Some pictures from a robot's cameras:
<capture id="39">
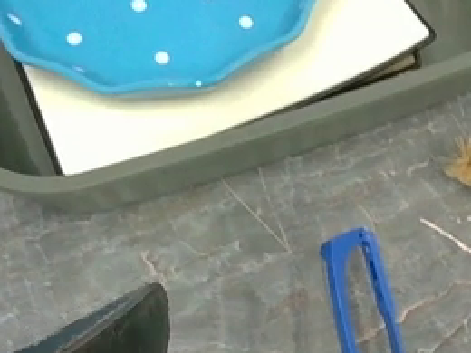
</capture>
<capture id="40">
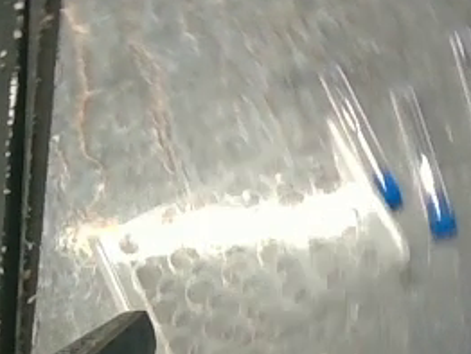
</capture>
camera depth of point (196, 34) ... 0.414 meters.
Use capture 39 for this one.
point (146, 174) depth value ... 0.354 meters.
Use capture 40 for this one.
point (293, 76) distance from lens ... 0.392 meters.
